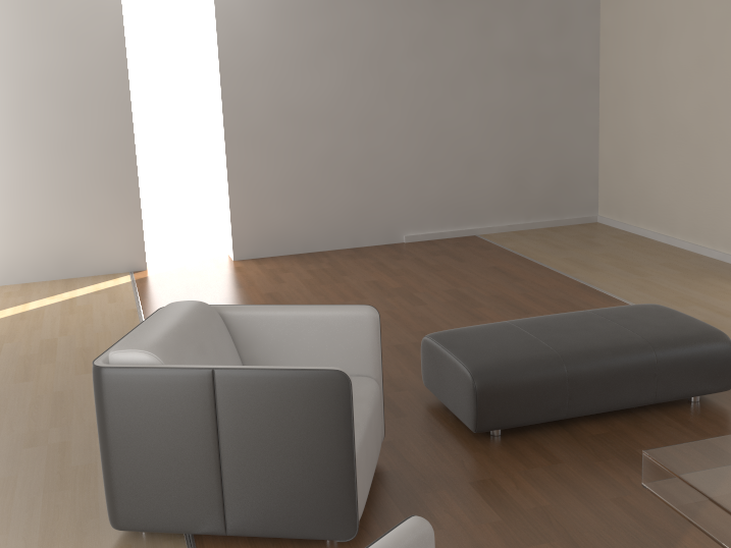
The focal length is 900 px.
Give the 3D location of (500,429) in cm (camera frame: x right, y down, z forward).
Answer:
(57, 66, 388)

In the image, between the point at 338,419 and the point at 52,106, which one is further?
the point at 52,106

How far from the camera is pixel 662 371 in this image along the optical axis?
4.03m

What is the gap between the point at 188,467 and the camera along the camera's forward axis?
3087mm

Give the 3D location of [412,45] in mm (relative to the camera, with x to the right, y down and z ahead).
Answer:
(393, -1916, 7507)

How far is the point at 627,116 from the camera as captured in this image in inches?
305

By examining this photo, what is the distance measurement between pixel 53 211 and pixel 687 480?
5450mm

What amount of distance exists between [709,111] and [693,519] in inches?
181

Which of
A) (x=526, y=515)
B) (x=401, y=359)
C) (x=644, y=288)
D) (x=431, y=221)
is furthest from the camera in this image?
(x=431, y=221)

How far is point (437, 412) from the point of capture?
4.24 m

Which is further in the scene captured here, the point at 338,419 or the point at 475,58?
the point at 475,58

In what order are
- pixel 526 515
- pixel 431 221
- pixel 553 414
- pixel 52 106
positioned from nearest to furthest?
pixel 526 515
pixel 553 414
pixel 52 106
pixel 431 221

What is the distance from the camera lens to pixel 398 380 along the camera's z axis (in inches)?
183

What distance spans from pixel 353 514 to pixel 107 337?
2.98m

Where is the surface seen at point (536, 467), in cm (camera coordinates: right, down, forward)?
(68, 77, 367)

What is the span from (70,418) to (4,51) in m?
3.50

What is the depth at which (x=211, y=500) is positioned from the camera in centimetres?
311

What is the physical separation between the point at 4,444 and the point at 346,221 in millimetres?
4082

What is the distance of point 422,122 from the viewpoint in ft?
25.2

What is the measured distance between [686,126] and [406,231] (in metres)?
2.42

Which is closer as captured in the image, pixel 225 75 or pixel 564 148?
pixel 225 75

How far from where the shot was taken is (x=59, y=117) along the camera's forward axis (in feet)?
22.4

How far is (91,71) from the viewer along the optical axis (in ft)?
22.3
